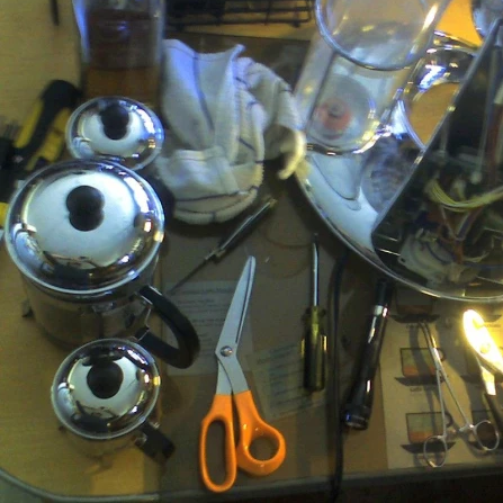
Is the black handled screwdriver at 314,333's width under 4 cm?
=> yes
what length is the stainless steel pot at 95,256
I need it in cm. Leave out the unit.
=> 17.9
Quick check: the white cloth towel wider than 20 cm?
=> no
